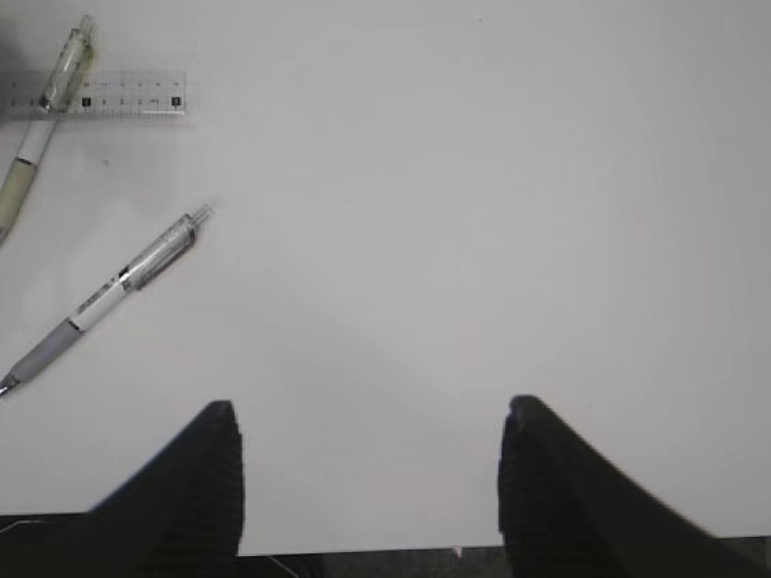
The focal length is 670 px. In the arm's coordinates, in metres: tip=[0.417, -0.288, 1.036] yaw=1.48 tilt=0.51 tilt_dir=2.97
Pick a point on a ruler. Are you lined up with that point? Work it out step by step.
Ruler: pixel (112, 92)
Where the gripper would land: (340, 359)
Error right in the image ≈ -0.132 m
Error up in the image ≈ 0.158 m
Image right, in the arm's axes = (cos(yaw), sin(yaw)) = (cos(1.48), sin(1.48)) = (0.091, 0.996)
Image up, in the arm's axes = (-sin(yaw), cos(yaw)) = (-0.996, 0.091)
Move = error right × image right + error up × image up = -0.132 × (0.091, 0.996) + 0.158 × (-0.996, 0.091) = (-0.169, -0.117) m
New position = tip + move = (0.417, -0.288) + (-0.169, -0.117) = (0.248, -0.405) m
Distance to move = √((-0.169)² + (-0.117)²) = 0.206 m
Lined up (within 0.02 m)? 0.206 ≥ 0.02, so no
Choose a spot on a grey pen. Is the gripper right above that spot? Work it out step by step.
Grey pen: pixel (97, 304)
Where the gripper would land: (340, 359)
Error right in the image ≈ -0.131 m
Error up in the image ≈ 0.032 m
Image right, in the arm's axes = (cos(yaw), sin(yaw)) = (cos(1.48), sin(1.48)) = (0.091, 0.996)
Image up, in the arm's axes = (-sin(yaw), cos(yaw)) = (-0.996, 0.091)
Move = error right × image right + error up × image up = -0.131 × (0.091, 0.996) + 0.032 × (-0.996, 0.091) = (-0.044, -0.128) m
New position = tip + move = (0.417, -0.288) + (-0.044, -0.128) = (0.373, -0.416) m
Distance to move = √((-0.044)² + (-0.128)²) = 0.135 m
Lined up (within 0.02 m)? 0.135 ≥ 0.02, so no
